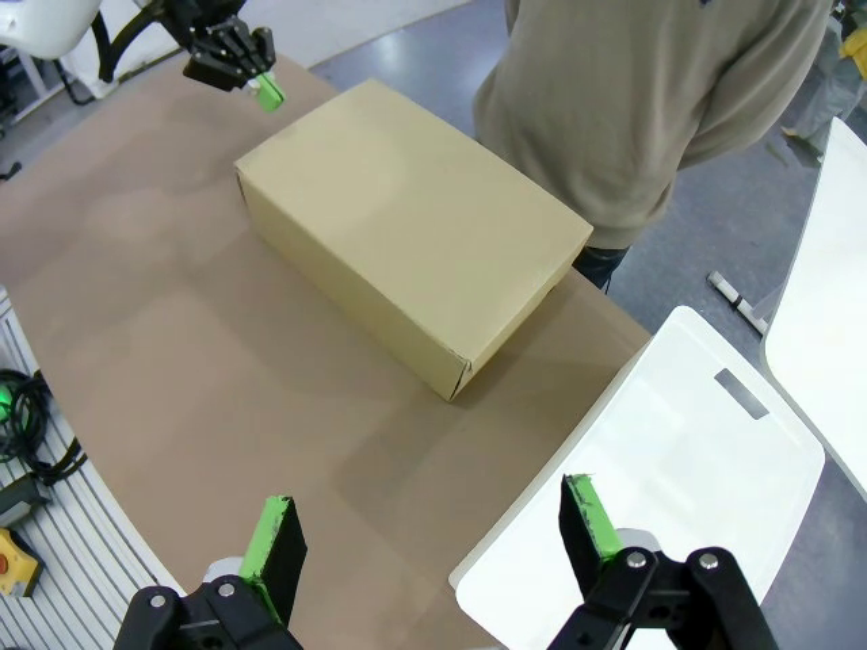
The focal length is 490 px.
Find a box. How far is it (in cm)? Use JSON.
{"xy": [435, 243], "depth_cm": 46.2}
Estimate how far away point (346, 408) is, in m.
0.512
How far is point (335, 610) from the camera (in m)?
0.428
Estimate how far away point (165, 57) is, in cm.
202.8
